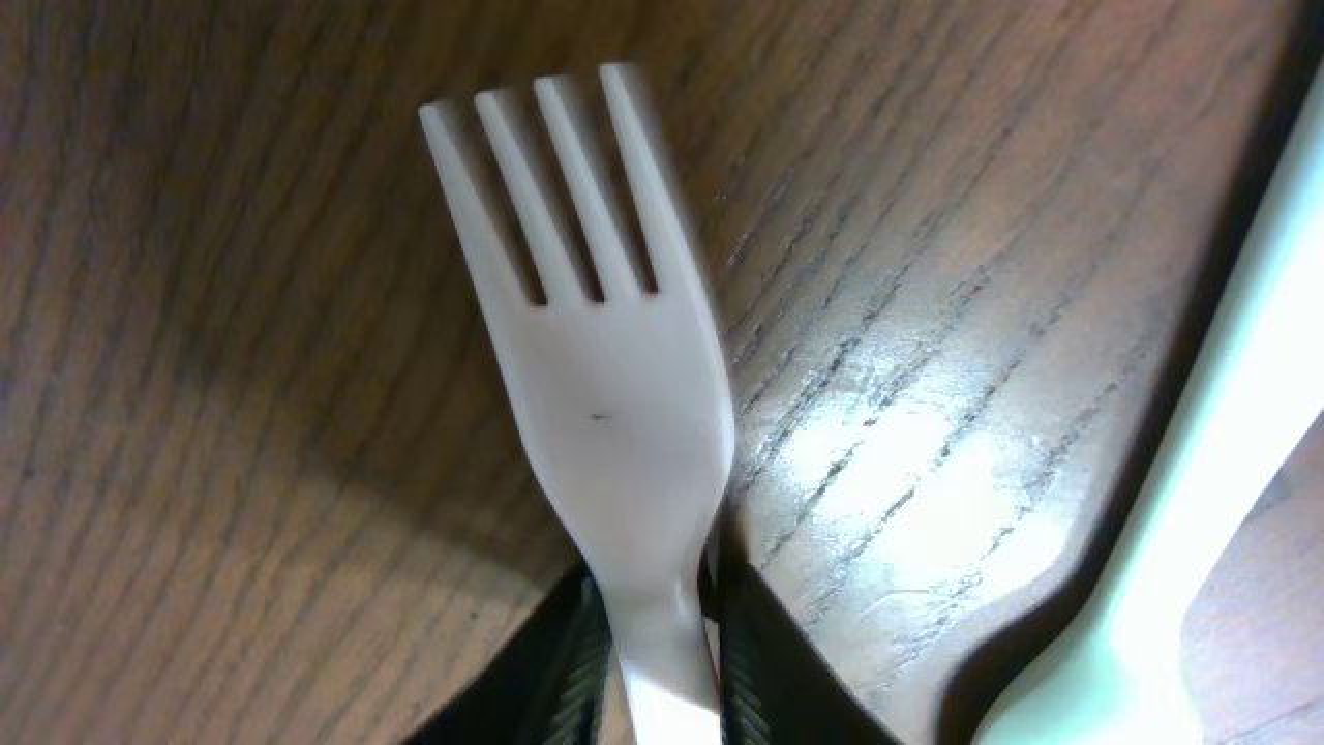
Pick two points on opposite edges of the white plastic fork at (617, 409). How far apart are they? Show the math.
Real size ≈ 2.6 cm
Edge pixels: (521, 440), (726, 375)
Size in the image = √((726 - 521)² + (440 - 375)²) = 215 px
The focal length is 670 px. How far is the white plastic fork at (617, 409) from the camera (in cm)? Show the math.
Depth = focal length · real size / size in the image = 670 · 2.6 / 215 = 8.1 cm
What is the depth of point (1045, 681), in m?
0.095
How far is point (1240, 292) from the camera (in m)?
0.073
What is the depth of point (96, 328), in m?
0.079
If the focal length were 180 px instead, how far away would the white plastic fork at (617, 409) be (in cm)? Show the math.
Depth = focal length · real size / size in the image = 180 · 2.6 / 215 = 2.2 cm
